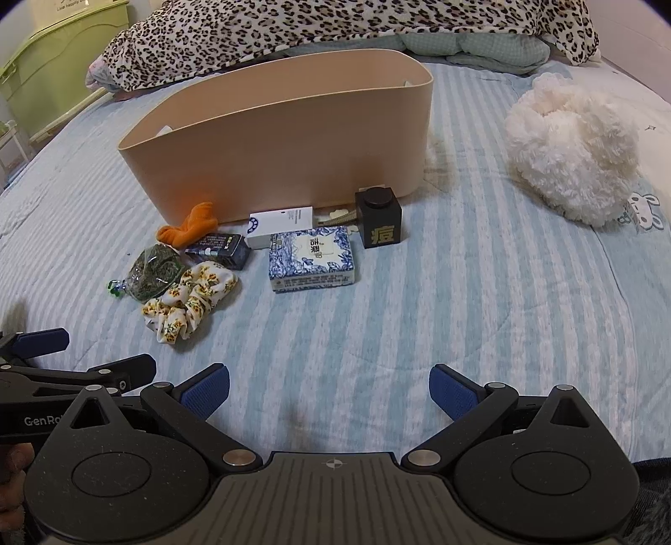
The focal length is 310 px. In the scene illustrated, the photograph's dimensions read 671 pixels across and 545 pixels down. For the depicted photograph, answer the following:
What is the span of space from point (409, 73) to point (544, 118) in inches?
5.84

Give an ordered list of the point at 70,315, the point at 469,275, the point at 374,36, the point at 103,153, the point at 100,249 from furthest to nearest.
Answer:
1. the point at 374,36
2. the point at 103,153
3. the point at 100,249
4. the point at 70,315
5. the point at 469,275

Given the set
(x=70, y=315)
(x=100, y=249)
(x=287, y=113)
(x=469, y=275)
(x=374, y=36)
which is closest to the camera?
(x=287, y=113)

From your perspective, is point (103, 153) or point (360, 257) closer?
point (360, 257)

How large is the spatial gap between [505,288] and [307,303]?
155mm

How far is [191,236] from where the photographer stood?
24.2 cm

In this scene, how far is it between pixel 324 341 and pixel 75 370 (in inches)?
9.75

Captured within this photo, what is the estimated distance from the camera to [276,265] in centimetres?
22.6

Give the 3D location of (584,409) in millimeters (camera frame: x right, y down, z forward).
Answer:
(72, 34, 64)

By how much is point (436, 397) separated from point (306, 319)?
12.3cm

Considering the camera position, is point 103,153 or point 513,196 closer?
point 513,196

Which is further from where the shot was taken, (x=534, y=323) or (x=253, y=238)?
(x=253, y=238)

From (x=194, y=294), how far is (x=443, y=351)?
0.613 ft

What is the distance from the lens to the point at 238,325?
0.228 meters

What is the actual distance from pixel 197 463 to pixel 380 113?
0.758 feet

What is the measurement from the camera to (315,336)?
0.219 m

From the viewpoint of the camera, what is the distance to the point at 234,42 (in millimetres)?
572

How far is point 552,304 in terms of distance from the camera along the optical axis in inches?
8.11

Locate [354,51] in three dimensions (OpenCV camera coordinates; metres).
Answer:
(0.024, -0.296, 0.298)

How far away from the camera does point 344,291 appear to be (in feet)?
0.772

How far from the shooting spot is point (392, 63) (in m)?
0.290

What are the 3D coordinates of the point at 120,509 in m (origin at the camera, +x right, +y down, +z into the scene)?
(-0.037, 0.037, 0.035)

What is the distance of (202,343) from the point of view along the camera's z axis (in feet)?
0.734
